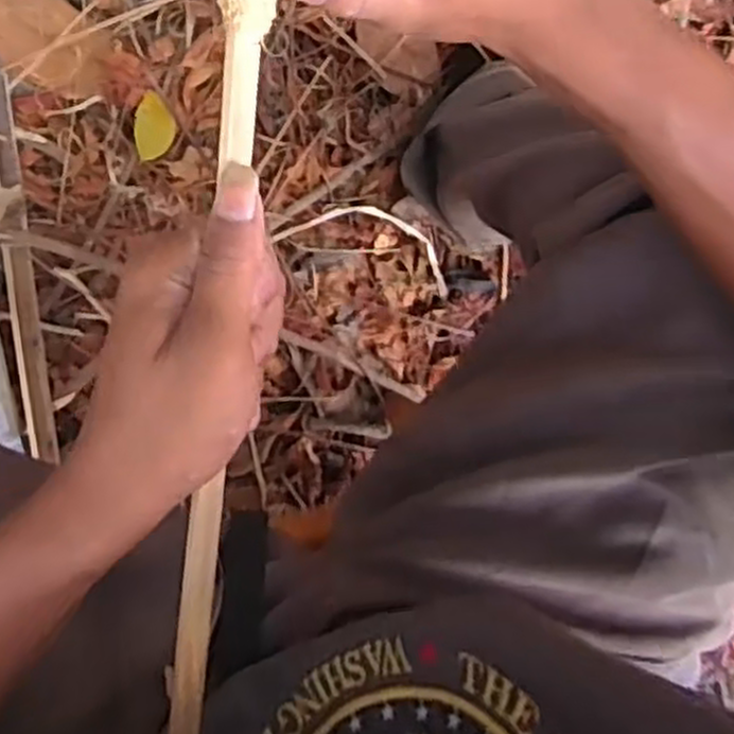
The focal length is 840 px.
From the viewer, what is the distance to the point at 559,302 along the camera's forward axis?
1.606 ft

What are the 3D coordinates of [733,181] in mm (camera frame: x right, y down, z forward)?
(138, -76, 343)

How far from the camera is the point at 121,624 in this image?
45.9 centimetres

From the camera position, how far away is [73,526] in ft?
0.958

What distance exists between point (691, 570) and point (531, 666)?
132 mm

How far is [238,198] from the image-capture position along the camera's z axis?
0.286 m

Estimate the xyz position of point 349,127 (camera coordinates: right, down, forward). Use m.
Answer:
(-0.019, -0.237, 0.802)

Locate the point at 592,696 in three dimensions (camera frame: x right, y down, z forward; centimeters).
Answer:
(7.8, 11.3, 36.7)

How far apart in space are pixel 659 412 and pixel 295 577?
218mm

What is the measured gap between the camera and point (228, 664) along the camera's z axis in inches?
19.45

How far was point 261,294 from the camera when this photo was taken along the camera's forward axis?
0.302m

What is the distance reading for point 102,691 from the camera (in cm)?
45.4

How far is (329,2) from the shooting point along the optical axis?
28.1 centimetres

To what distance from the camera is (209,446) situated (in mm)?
287
